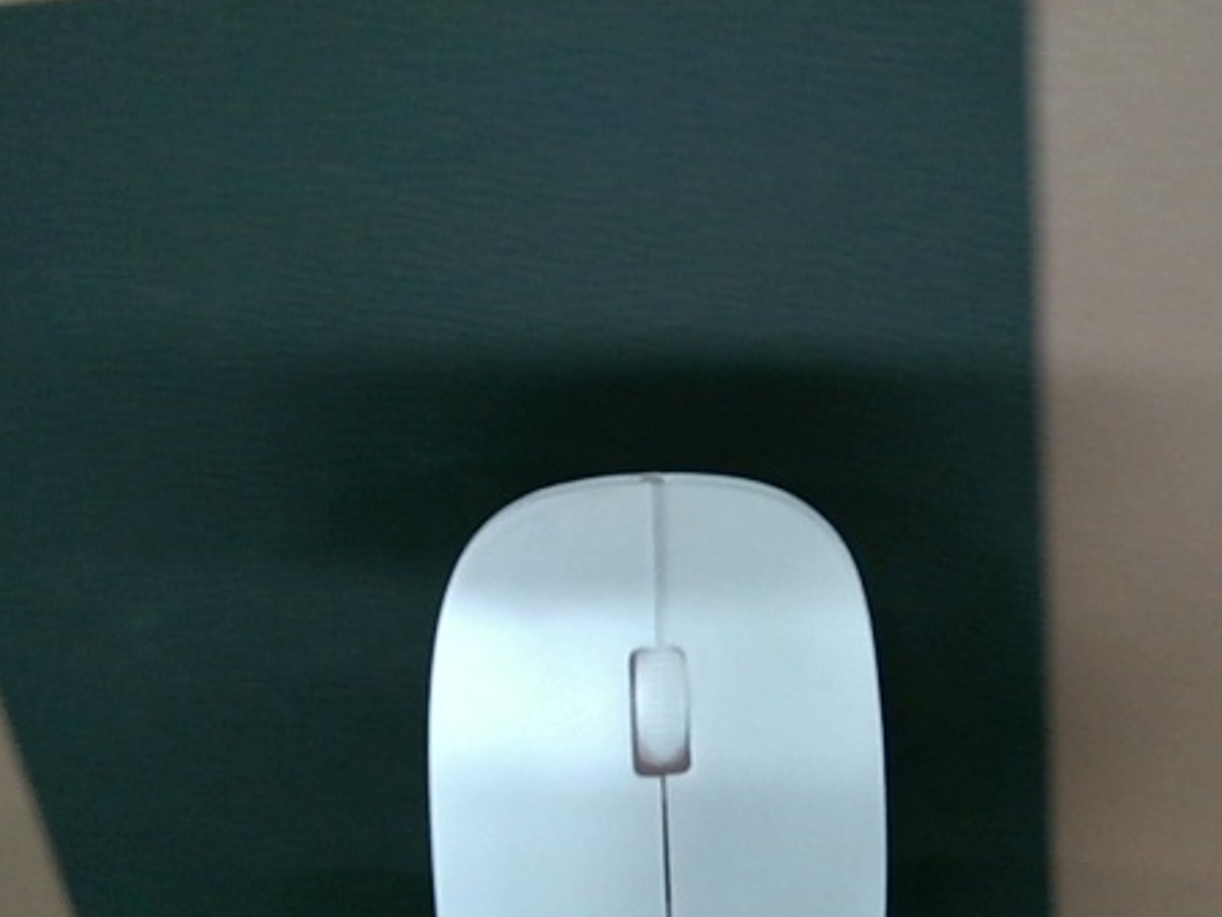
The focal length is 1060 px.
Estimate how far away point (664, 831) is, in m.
0.128
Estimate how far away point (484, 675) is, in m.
0.126
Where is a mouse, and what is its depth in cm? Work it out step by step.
Location: (661, 801)
Opposite edges: (432, 853), (884, 836)
Apparent size = sqrt((884 - 432)**2 + (853 - 836)**2) = 452 px
True size ~ 5.5 cm
Distance from the camera = focal length * true size / apparent size = 1060 * 5.5 / 452 = 12.9 cm
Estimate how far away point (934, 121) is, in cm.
13.9
